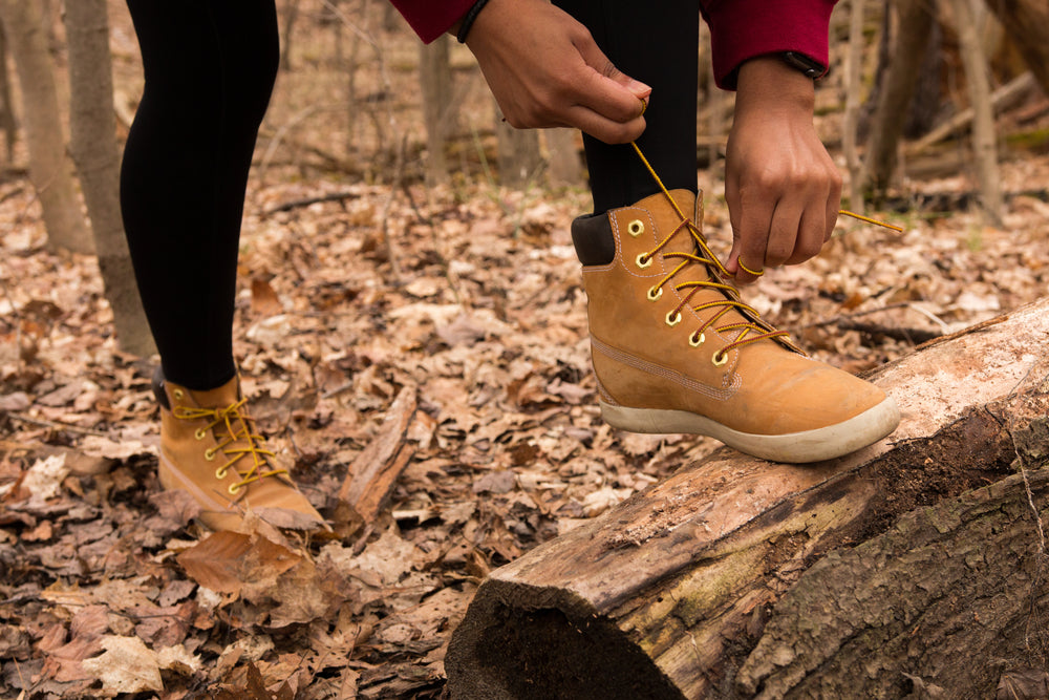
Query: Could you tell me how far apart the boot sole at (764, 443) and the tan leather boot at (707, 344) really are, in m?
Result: 0.108 meters
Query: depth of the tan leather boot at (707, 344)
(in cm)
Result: 94.6 centimeters
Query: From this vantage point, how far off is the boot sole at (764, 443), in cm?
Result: 89.8 centimeters
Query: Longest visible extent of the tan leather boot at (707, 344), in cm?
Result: 32.7 centimeters
